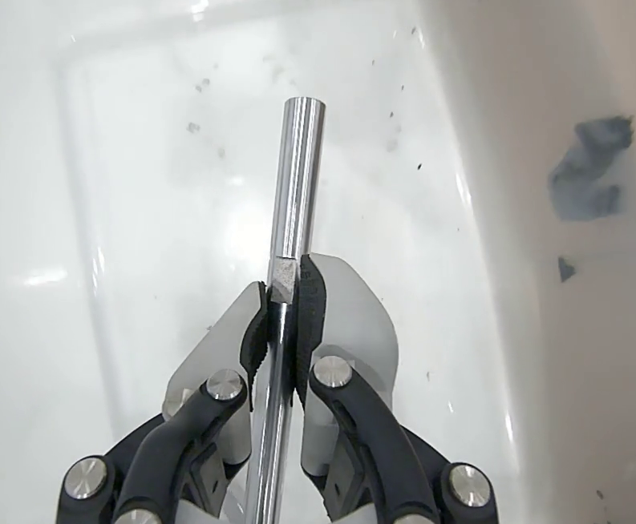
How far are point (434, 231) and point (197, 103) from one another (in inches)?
4.82

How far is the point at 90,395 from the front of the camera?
0.16 metres

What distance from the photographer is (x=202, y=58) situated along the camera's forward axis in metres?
0.18

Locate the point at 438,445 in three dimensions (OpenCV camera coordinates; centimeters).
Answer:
(5.0, 8.3, 17.1)

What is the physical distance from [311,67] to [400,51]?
0.138 feet

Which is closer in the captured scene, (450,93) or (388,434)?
(388,434)

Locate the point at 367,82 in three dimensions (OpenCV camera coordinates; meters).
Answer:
(0.019, -0.081, 0.182)

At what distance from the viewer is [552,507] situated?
171mm

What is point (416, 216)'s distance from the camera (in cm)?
17.9

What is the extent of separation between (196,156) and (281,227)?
78 millimetres

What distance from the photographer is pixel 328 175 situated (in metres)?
0.18

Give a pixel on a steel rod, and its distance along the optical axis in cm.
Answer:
(299,184), 12.3 cm

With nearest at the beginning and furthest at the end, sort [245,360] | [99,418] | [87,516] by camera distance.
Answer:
1. [87,516]
2. [245,360]
3. [99,418]

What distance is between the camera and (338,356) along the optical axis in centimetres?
9.4

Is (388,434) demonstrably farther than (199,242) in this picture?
No

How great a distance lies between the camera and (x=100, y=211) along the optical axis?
0.17 m

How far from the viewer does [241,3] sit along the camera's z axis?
181 millimetres

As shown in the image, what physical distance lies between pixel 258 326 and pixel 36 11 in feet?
0.64
